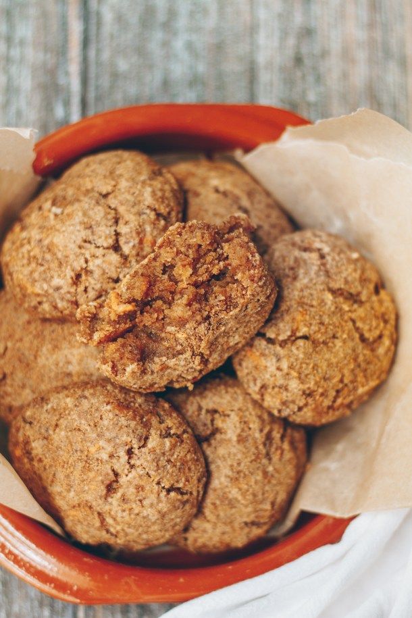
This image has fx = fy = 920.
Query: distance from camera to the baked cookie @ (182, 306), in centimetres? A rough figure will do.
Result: 26 cm
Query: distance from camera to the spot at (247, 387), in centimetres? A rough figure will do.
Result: 28 cm
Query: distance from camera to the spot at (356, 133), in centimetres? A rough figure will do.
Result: 29 cm
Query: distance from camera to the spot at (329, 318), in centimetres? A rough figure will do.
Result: 28 cm
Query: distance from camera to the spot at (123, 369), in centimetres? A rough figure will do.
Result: 26 cm
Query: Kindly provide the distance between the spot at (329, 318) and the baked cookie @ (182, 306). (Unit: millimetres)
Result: 48 mm
